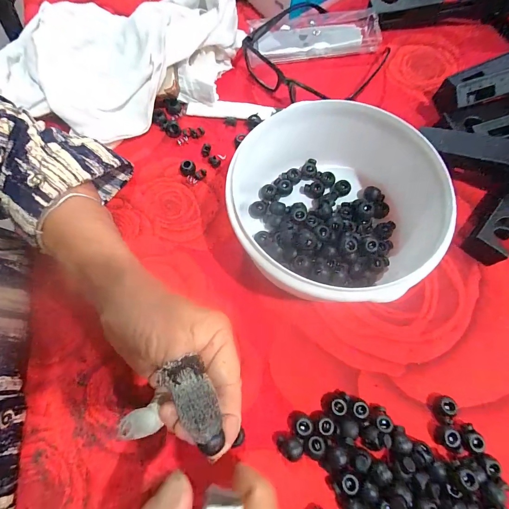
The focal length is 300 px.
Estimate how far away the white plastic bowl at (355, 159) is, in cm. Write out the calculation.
Edge pixels: (225, 206), (457, 206)
Real size ≈ 19.5 cm
Apparent size = 457 - 225 = 232 px
Distance from the camera = focal length * real size / apparent size = 300 * 19.5 / 232 = 25.2 cm
